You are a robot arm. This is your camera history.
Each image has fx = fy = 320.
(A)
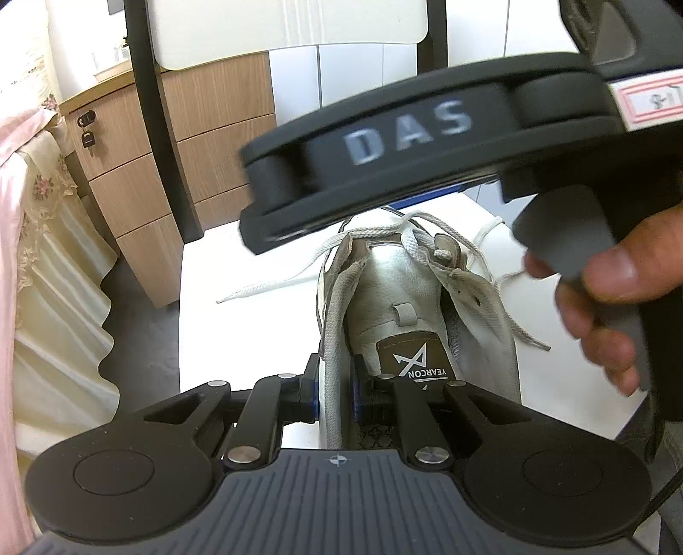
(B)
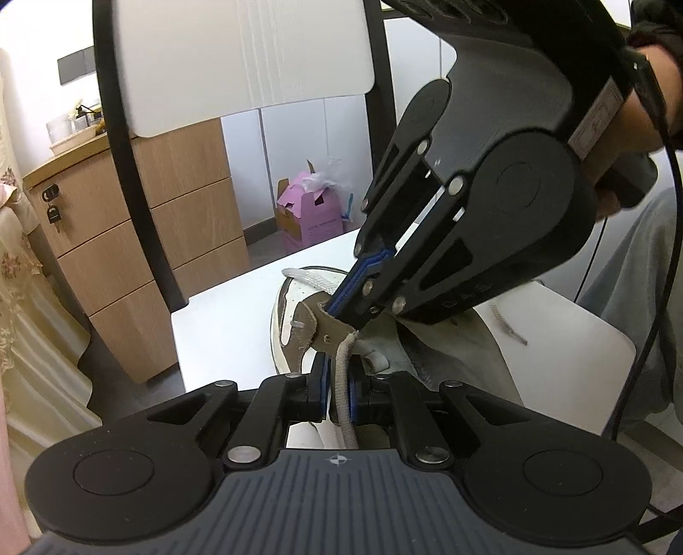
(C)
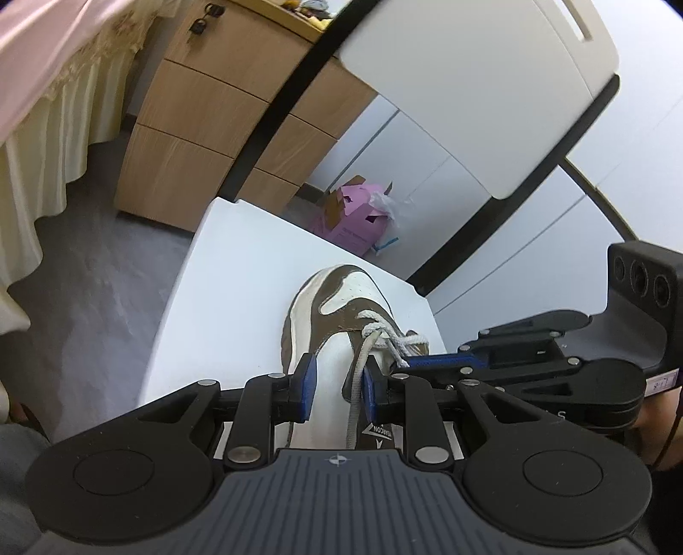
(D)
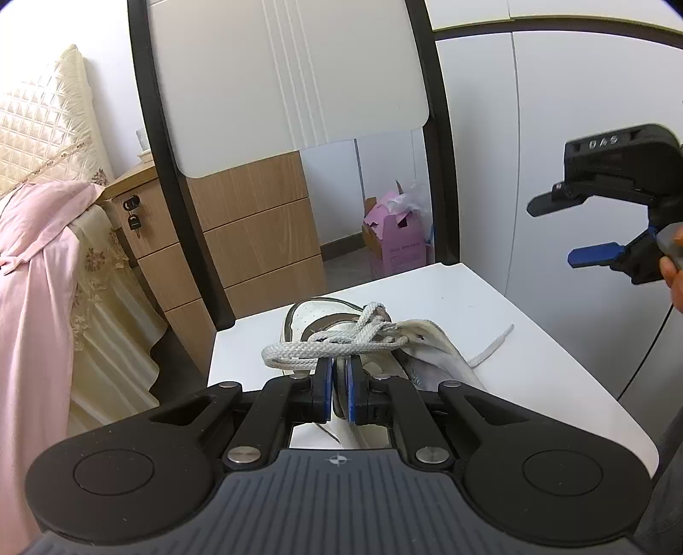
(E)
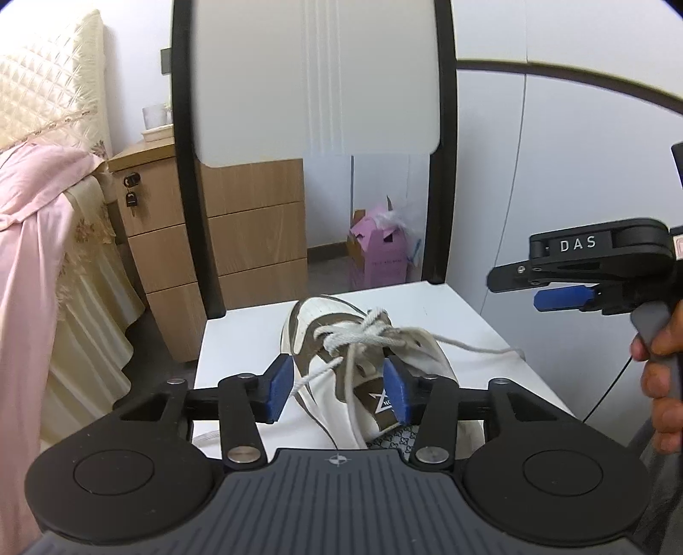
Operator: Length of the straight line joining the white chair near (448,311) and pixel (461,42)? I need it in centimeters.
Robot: 58.1
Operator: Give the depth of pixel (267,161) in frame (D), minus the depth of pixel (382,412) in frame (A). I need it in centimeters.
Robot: 50.8
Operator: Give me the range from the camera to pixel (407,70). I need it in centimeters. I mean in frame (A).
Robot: 62.1
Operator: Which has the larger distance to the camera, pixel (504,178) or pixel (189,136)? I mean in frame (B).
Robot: pixel (189,136)
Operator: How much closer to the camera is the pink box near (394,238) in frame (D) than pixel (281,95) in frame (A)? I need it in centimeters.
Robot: 13.0
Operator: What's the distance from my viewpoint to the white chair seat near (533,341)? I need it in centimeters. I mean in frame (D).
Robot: 27.7
